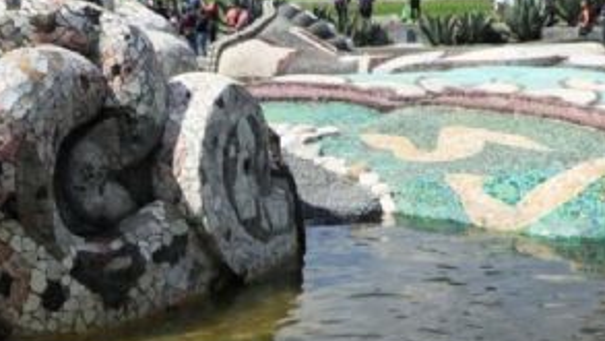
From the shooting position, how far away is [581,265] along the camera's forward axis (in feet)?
22.4

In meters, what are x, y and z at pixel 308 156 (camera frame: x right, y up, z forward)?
(0.04, 0.11, 9.04)

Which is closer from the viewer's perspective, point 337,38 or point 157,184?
point 157,184

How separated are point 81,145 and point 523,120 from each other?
4536 millimetres

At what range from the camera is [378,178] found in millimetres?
8524

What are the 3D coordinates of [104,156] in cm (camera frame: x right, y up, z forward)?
(-90, 7, 543)

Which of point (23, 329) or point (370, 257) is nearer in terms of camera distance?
point (23, 329)

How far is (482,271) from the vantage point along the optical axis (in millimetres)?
6661

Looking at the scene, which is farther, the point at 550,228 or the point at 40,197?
the point at 550,228

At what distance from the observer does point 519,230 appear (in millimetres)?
7637

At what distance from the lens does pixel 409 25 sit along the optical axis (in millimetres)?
20869

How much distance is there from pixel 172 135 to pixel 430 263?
1.85m

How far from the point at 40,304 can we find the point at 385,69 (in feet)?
33.4

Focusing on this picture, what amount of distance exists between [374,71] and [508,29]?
486 centimetres

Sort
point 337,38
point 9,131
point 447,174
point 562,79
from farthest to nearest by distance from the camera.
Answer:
point 337,38
point 562,79
point 447,174
point 9,131

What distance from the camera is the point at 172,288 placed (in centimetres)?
561

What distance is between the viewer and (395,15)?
27.2m

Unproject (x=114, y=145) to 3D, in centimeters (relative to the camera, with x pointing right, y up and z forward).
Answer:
(-86, 11, 547)

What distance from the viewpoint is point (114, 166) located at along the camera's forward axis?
5515 mm

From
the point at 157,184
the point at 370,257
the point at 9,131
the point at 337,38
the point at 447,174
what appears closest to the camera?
the point at 9,131

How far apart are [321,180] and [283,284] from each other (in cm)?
222

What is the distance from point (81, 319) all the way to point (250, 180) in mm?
1399

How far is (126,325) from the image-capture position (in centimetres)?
537
